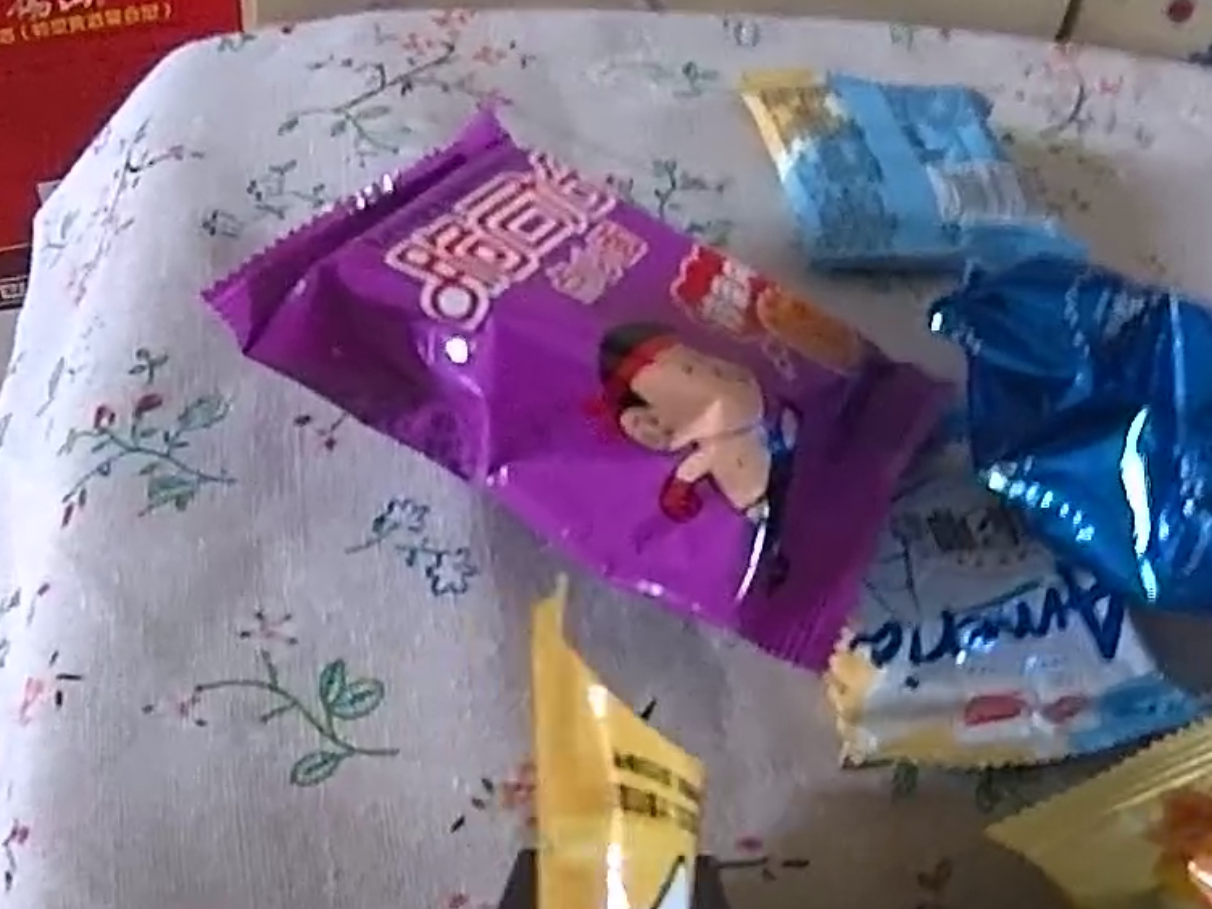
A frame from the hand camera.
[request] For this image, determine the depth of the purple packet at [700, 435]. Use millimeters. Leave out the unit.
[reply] 180
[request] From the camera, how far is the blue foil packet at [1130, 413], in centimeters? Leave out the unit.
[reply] 17.8
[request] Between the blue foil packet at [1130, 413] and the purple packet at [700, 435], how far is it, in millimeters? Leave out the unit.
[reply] 69
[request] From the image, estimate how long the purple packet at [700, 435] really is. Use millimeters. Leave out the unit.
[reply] 104
